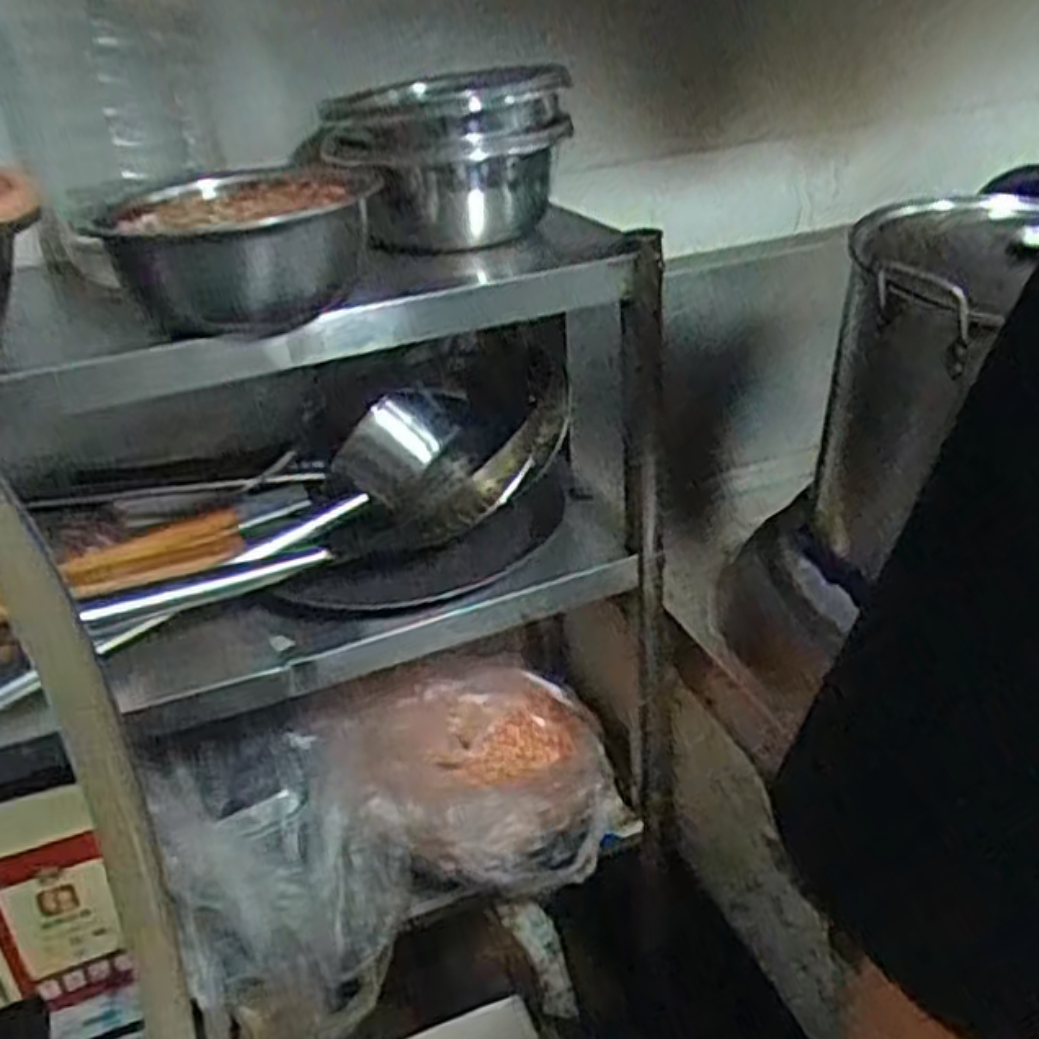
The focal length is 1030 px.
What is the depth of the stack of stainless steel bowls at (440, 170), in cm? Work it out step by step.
Edge pixels: (314, 152), (571, 118)
Real size ≈ 23.7 cm
Size in pixels = √((571 - 314)² + (152 - 118)²) = 259 px
Distance = focal length × real size / size in pixels = 1030 × 23.7 / 259 = 94.3 cm
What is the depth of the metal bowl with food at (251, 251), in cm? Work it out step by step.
Edge pixels: (89, 226), (375, 192)
Real size ≈ 22.2 cm
Size in pixels = √((375 - 89)² + (226 - 192)²) = 288 px
Distance = focal length × real size / size in pixels = 1030 × 22.2 / 288 = 79.4 cm
